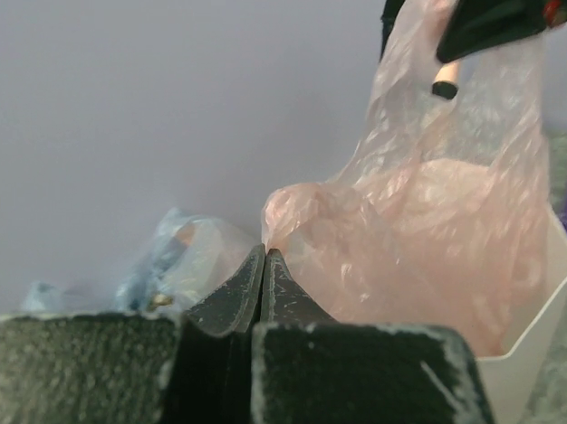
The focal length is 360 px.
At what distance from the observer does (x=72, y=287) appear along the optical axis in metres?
0.56

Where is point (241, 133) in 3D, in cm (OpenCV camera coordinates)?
(-8.0, -14.9, 67.2)

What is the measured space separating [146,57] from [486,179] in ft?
1.62

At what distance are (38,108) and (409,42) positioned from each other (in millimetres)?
470

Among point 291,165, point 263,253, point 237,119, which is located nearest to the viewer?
point 263,253

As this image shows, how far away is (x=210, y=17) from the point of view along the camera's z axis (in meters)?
0.57

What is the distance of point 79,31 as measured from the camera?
0.48 m

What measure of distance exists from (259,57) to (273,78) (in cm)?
4.7

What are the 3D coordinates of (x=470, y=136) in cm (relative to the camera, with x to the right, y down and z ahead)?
(16.0, -6.5, 30.2)

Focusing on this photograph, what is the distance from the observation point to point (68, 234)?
534mm

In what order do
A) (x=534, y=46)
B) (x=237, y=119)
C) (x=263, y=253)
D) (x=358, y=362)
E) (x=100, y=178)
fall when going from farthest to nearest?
1. (x=237, y=119)
2. (x=100, y=178)
3. (x=534, y=46)
4. (x=263, y=253)
5. (x=358, y=362)

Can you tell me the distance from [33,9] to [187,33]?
20.2cm

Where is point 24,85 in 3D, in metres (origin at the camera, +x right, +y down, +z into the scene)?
(-0.338, -0.166, 0.457)

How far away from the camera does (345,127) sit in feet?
2.74

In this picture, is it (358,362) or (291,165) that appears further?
(291,165)

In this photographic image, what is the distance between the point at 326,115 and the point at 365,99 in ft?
0.42

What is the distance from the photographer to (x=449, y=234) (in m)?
0.29

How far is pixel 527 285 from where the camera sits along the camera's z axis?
27.4 centimetres

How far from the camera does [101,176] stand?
1.779 ft

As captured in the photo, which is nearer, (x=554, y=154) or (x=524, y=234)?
(x=524, y=234)

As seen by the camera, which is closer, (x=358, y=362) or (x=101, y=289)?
(x=358, y=362)

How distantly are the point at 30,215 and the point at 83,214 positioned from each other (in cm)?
6.8

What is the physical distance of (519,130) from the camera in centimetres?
28.1
